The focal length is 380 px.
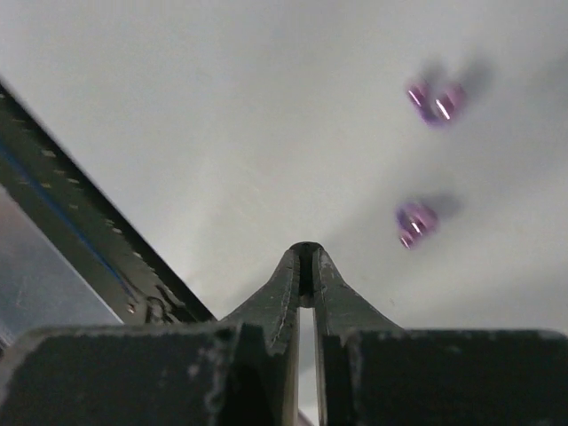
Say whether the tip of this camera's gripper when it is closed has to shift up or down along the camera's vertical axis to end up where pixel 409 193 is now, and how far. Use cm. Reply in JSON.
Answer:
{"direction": "up", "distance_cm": 2.9}

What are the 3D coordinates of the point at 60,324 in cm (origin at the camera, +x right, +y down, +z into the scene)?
(-32.0, 16.0, 56.6)

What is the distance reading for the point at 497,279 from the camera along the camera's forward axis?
22.6cm

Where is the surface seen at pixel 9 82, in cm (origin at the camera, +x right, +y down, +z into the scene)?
(-26.3, -12.6, 38.3)

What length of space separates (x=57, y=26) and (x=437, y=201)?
32.4 centimetres

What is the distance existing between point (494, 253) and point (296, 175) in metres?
0.136

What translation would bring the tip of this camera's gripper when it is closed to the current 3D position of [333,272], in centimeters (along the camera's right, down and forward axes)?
(0.6, 0.1, -3.3)

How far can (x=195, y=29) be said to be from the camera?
25.6cm

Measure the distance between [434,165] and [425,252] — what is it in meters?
0.059

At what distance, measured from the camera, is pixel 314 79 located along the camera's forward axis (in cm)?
23.1

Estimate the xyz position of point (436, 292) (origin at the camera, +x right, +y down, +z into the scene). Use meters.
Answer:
(0.103, 0.054, 0.251)

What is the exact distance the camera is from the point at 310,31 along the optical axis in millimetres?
220

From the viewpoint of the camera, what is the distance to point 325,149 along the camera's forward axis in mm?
247

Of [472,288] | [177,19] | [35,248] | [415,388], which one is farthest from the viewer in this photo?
[35,248]

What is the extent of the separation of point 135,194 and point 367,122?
23.5cm

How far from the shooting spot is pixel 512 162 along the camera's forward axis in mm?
195

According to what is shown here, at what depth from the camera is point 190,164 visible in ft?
1.024

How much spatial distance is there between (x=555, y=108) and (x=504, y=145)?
2.8 cm

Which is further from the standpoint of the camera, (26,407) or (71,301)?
(71,301)

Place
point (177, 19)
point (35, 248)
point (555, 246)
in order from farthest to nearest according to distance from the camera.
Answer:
point (35, 248) > point (177, 19) > point (555, 246)

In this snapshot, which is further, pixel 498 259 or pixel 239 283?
pixel 239 283

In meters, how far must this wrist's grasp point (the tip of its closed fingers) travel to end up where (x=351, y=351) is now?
0.110

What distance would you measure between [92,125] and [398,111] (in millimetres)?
272

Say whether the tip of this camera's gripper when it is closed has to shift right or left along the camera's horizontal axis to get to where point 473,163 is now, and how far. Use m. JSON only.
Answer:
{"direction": "right", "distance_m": 0.096}

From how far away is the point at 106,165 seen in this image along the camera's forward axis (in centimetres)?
36.5

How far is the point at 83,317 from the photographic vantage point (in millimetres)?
519

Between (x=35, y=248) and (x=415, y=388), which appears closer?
(x=415, y=388)
